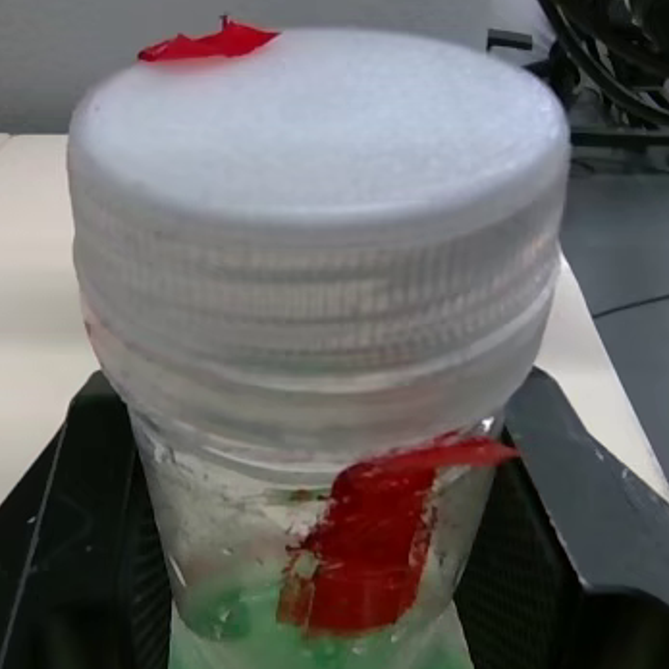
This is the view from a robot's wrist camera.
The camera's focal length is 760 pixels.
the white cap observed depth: 5.6 centimetres
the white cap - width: 3.6 centimetres
